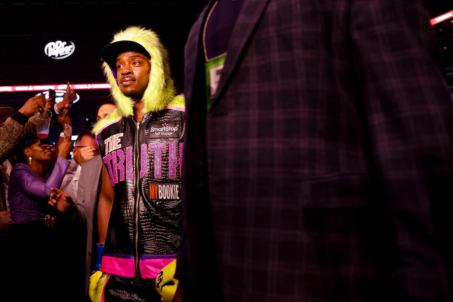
### dist the grey suit jacket at <89, 207> to the black baseball cap at <119, 50>, in cm? Number only.
65

